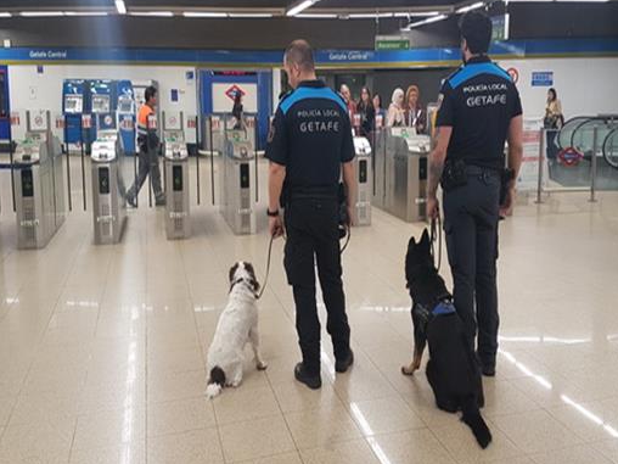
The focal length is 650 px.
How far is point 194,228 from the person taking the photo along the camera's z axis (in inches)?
299

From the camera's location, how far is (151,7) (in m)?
14.4

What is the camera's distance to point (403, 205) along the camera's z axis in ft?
26.0

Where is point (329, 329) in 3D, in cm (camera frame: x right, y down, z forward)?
(11, 51, 346)

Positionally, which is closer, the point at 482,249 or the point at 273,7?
the point at 482,249

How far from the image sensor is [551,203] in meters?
8.95

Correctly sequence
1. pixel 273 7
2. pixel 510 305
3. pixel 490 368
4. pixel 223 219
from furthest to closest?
pixel 273 7
pixel 223 219
pixel 510 305
pixel 490 368

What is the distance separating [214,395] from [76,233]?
4635mm

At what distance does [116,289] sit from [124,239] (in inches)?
76.3

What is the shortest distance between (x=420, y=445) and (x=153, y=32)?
15.8 metres

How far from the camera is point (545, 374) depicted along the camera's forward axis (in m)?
3.40

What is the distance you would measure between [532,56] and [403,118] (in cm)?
814

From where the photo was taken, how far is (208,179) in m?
12.1

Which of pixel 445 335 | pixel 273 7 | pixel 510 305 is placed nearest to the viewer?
pixel 445 335

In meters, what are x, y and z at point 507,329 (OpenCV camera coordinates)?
(1.25, 0.61, 4.08)

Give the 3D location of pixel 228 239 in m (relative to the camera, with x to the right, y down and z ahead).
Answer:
(-0.86, 0.08, 6.97)

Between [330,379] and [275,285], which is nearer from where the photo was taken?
[330,379]

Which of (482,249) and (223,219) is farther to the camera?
(223,219)

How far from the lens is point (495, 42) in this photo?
15.3 m

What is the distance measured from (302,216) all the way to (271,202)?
164 mm

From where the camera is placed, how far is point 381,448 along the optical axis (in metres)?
2.70

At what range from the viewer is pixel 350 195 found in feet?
11.1

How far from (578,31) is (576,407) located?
14.9 m
